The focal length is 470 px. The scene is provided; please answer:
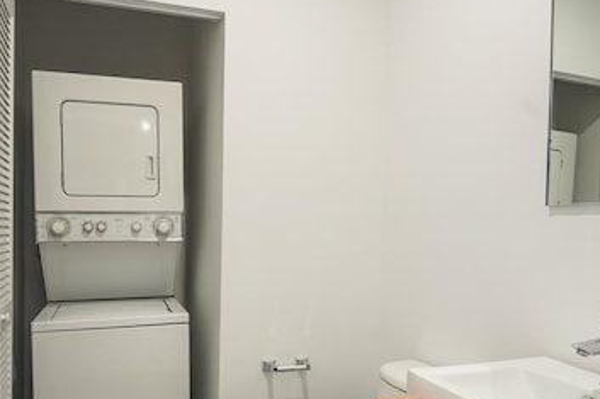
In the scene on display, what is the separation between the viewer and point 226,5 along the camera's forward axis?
1.94m

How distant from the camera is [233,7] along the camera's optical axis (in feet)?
6.38

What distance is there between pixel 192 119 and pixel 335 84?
904mm

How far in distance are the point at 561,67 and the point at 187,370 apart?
1755 millimetres

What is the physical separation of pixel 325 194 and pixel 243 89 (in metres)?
0.57

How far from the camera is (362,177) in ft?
7.08

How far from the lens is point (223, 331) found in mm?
1898

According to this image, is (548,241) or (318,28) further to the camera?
(318,28)

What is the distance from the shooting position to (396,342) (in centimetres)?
204

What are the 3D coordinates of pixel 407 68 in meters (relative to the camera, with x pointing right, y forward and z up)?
(0.44, 2.07, 0.55)

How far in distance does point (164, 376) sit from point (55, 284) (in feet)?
2.27

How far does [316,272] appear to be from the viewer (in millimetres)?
2067

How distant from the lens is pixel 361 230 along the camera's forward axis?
7.05ft

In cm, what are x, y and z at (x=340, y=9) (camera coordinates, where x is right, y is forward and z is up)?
(17, 214, 83)

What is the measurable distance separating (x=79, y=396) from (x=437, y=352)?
4.73 feet

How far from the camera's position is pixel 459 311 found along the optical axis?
1.70 metres

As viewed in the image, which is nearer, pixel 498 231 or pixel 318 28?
pixel 498 231

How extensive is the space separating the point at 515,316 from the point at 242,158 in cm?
114

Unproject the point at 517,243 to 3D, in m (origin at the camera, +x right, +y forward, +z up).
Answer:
(0.66, 1.51, -0.14)

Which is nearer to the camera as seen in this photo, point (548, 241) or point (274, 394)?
point (548, 241)

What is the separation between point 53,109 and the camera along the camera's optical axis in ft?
6.47
